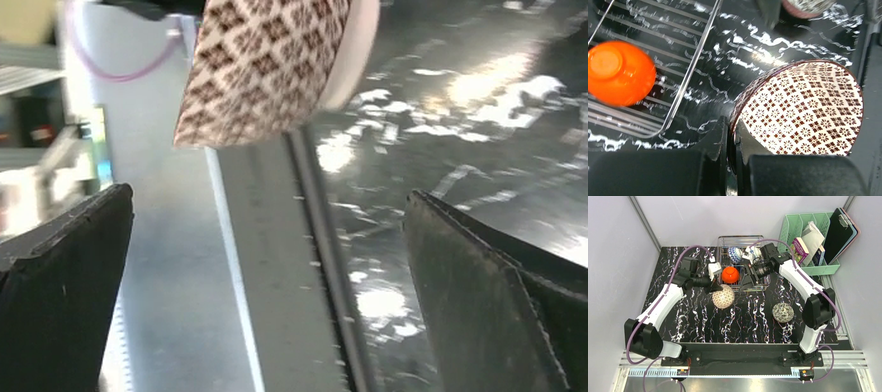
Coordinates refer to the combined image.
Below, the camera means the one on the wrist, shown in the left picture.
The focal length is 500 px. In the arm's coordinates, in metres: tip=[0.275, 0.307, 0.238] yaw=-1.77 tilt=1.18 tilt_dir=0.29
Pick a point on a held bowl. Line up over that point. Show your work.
Held bowl: at (271, 2)
Going straight down, the gripper lands at: (550, 184)
Gap right in the image ≈ 0.003 m
Gap up in the image ≈ 0.060 m
Image right, in the arm's axes = (cos(yaw), sin(yaw)) = (cos(-1.77), sin(-1.77)) = (-0.198, -0.980)
Image up, in the arm's axes = (-sin(yaw), cos(yaw)) = (0.980, -0.198)
Move = gap right × image right + gap up × image up = 0.003 × (-0.198, -0.980) + 0.060 × (0.980, -0.198) = (0.058, -0.015) m
Goal = tip + move = (0.275, 0.307) + (0.058, -0.015) = (0.333, 0.292) m
Distance to move = √(0.058² + (-0.015)²) = 0.060 m
Lined up already (within 0.02 m)? 0.060 ≥ 0.02, so no
